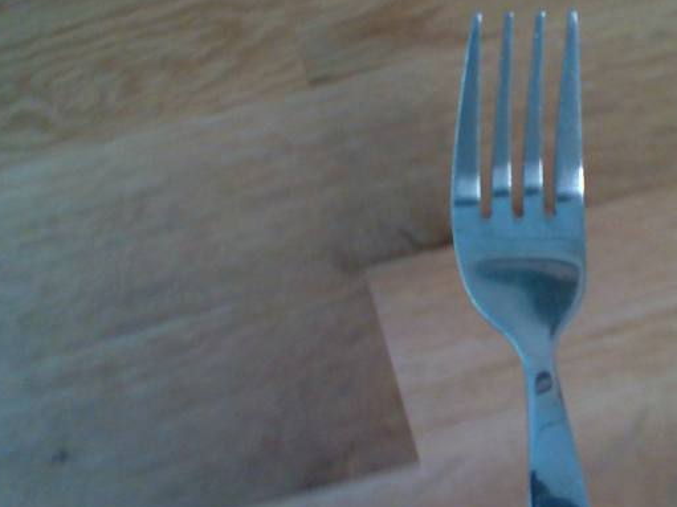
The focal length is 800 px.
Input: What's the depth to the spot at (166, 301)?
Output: 19.7 cm.
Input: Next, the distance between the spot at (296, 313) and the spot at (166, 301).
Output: 3.2 cm.
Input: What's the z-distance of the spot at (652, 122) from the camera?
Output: 19.2 cm.
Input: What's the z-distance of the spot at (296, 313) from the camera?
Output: 19.5 cm.
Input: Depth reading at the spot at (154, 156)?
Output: 20.0 cm.
